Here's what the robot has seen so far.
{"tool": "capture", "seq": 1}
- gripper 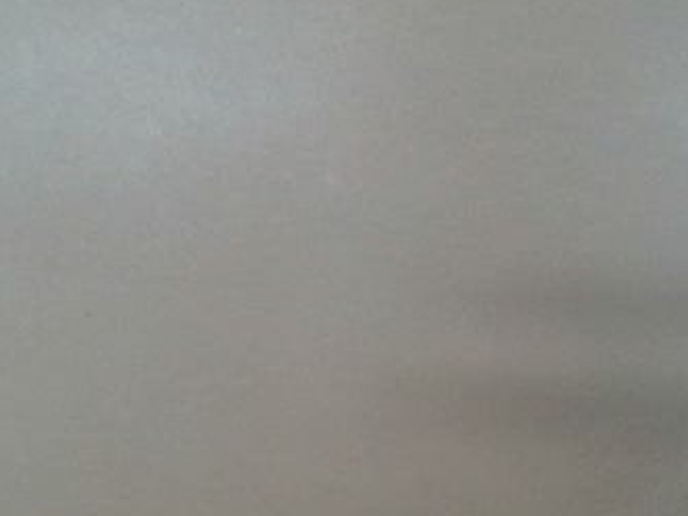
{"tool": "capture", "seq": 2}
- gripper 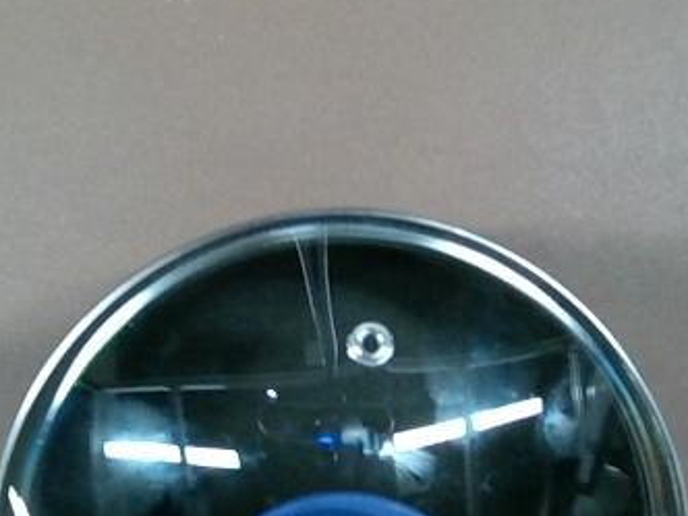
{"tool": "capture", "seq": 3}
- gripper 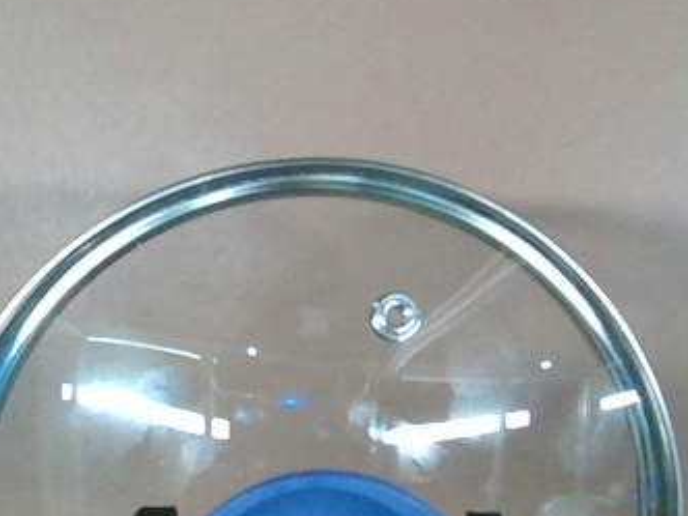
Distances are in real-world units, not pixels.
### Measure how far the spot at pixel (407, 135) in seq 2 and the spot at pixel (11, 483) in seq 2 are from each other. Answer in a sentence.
A string stretched from the spot at pixel (407, 135) in seq 2 to the spot at pixel (11, 483) in seq 2 would measure 16.5 centimetres.

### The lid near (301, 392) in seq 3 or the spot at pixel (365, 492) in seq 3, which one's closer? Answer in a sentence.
When the spot at pixel (365, 492) in seq 3 and the lid near (301, 392) in seq 3 are compared by distance to the camera, the closer is the spot at pixel (365, 492) in seq 3.

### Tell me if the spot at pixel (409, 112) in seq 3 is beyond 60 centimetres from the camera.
No

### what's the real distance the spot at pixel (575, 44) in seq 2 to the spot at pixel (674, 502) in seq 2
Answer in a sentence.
The real-world distance between the spot at pixel (575, 44) in seq 2 and the spot at pixel (674, 502) in seq 2 is approximately 16.0 centimetres.

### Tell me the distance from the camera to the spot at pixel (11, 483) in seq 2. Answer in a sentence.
The spot at pixel (11, 483) in seq 2 sits 19.2 centimetres from the camera.

